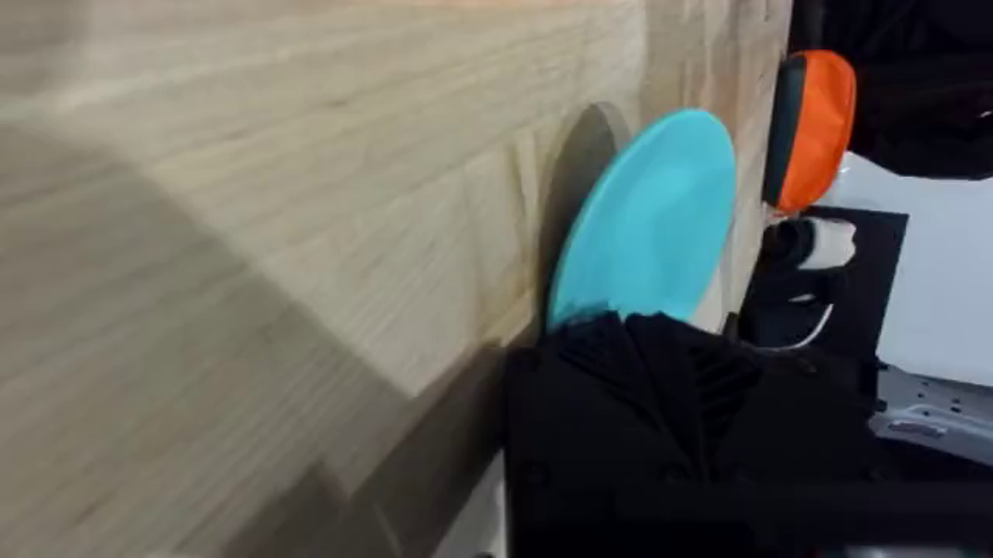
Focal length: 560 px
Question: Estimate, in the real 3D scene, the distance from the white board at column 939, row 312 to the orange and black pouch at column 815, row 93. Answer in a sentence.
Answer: That's roughly 1.359 m.

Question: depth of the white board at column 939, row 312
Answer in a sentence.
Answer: I'd say 1.749 m.

